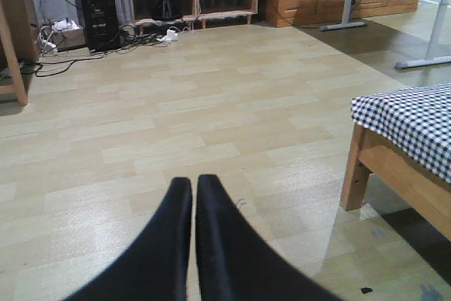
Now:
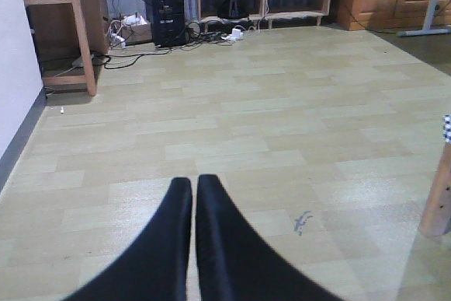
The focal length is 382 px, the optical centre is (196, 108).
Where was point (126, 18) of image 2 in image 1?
[56, 23]
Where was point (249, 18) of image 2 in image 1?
[183, 19]
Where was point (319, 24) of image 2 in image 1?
[249, 22]
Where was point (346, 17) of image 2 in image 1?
[273, 15]
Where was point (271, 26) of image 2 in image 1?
[204, 26]
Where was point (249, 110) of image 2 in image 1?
[185, 108]
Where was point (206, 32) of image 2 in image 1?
[142, 34]
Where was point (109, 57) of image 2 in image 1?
[40, 65]
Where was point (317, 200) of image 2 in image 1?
[250, 187]
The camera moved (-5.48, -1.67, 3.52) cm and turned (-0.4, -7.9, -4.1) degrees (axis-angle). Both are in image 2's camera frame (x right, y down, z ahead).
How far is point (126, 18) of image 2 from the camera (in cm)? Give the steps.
Match in image 1: (56, 23)
Lens distortion: small
Without the rotation = (56, 23) rotated by (0.4, 7.9, 4.1) degrees = (119, 16)
Shift in x = 119 - 126 = -7 px, too small to triangulate
Depth ≈ 324.0 cm
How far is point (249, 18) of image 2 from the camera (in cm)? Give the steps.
Match in image 1: (183, 19)
Lens distortion: small
Without the rotation = (183, 19) rotated by (0.4, 7.9, 4.1) degrees = (242, 17)
Shift in x = 242 - 249 = -7 px, too small to triangulate
Depth ≈ 343.3 cm
